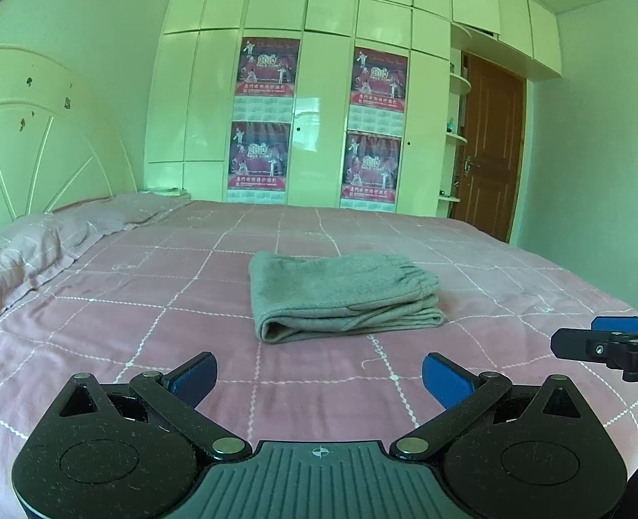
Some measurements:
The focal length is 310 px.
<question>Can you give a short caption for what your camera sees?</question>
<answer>A gripper faces a bed with a folded cloth on it, in a bedroom with pale green cabinets and a wooden door.</answer>
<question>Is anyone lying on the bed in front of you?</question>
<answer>No, nobody is lying on the bed.</answer>
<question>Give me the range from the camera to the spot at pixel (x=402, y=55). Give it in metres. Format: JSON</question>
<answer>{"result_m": 1.71}</answer>
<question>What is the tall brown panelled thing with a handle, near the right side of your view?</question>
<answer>It is a wooden door.</answer>
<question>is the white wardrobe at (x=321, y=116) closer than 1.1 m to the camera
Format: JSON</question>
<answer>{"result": false}</answer>
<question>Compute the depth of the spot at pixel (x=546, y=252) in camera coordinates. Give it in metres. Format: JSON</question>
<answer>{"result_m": 2.25}</answer>
